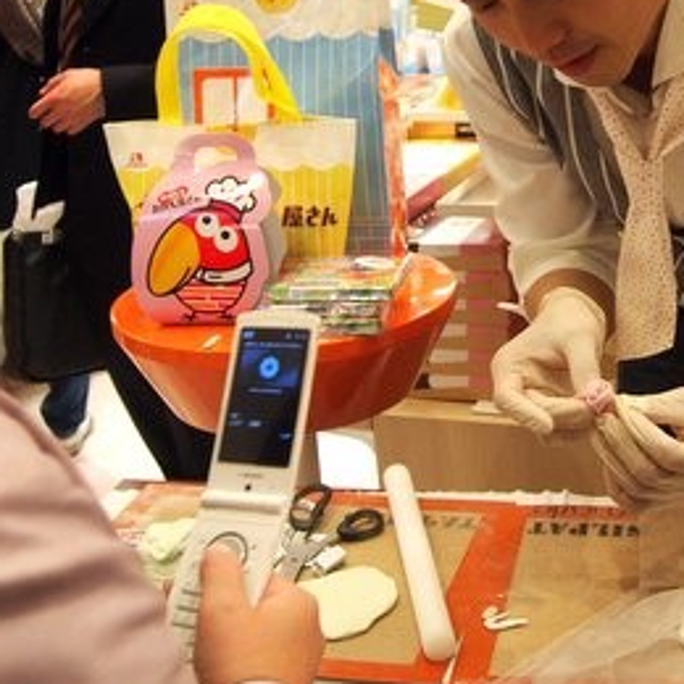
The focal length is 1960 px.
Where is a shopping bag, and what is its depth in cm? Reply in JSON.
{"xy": [332, 80], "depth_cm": 205.7}
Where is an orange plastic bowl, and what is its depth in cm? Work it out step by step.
Pixel: (338, 356)
Endpoints: (138, 366), (438, 338)
Span in the image = sqrt((438 - 138)**2 + (366 - 338)**2) = 301 px
Physical span ~ 29.3 cm
Depth = focal length * physical span / span in the image = 1960 * 29.3 / 301 = 190.8 cm
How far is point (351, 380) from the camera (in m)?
1.890
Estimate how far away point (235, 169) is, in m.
1.972
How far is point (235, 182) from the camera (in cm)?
195.7
